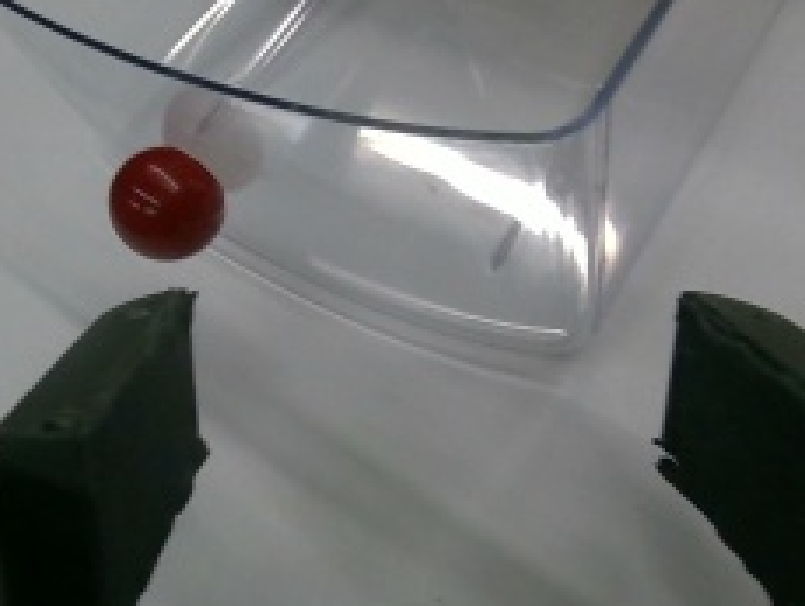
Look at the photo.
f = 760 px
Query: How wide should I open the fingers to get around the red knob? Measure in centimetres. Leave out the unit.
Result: 1.6
